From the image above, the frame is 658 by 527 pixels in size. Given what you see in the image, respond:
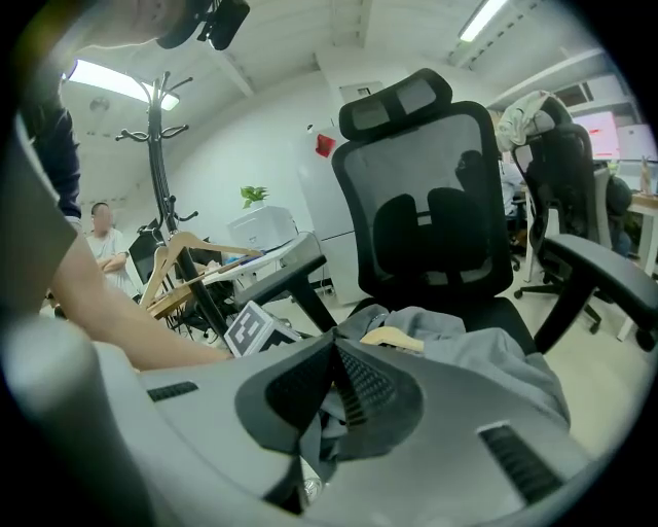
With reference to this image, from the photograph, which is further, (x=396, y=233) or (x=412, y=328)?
(x=396, y=233)

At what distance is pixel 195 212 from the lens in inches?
18.42

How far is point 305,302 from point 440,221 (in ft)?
1.37

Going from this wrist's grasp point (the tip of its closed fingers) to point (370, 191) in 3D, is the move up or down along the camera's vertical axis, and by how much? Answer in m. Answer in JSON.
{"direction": "up", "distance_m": 0.277}

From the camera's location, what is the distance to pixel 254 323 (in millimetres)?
167

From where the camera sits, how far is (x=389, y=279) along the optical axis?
49.3 centimetres

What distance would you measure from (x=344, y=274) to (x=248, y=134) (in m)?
1.94

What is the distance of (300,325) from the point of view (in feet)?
4.94

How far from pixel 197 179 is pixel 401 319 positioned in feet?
8.53

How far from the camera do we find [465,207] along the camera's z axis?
319 millimetres

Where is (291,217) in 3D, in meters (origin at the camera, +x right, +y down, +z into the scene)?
(-0.329, -0.371, 1.233)

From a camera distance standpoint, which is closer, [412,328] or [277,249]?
[412,328]

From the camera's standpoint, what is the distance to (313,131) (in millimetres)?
1023

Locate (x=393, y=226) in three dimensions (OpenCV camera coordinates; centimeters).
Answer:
(18.7, -10.6, 43.9)

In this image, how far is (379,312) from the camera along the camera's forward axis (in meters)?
0.42

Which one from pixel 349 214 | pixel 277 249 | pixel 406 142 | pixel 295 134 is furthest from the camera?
pixel 295 134

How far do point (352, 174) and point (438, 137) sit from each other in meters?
0.29

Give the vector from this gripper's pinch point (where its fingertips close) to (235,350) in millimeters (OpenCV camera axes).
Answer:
(-106, 52, 45)

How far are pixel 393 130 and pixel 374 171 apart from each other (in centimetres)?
15.1

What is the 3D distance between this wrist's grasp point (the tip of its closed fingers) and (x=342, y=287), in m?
1.26

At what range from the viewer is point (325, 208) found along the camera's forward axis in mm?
1135

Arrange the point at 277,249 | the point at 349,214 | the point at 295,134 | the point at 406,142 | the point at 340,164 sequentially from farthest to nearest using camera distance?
the point at 295,134 → the point at 349,214 → the point at 277,249 → the point at 340,164 → the point at 406,142

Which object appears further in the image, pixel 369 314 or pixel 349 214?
pixel 349 214

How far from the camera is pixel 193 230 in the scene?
1.75m

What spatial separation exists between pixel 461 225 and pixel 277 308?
206.1 cm

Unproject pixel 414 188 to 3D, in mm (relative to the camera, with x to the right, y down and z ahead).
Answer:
(241, -211, 388)

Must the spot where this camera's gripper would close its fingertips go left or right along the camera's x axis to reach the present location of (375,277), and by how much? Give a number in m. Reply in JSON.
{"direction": "right", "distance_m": 0.159}
